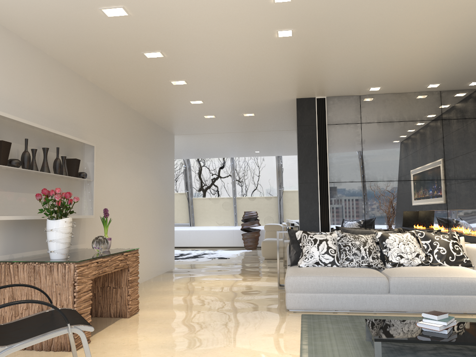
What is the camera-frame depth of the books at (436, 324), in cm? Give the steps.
Opposite edges: (422, 316), (457, 322)
Actual size across the view: about 28.5 cm
Apparent size = sqrt((457 - 422)^2 + (322 - 316)^2) = 36 px
Focal length: about 410 px
Depth = focal length * actual size / apparent size = 410 * 28.5 / 36 = 324.6 cm
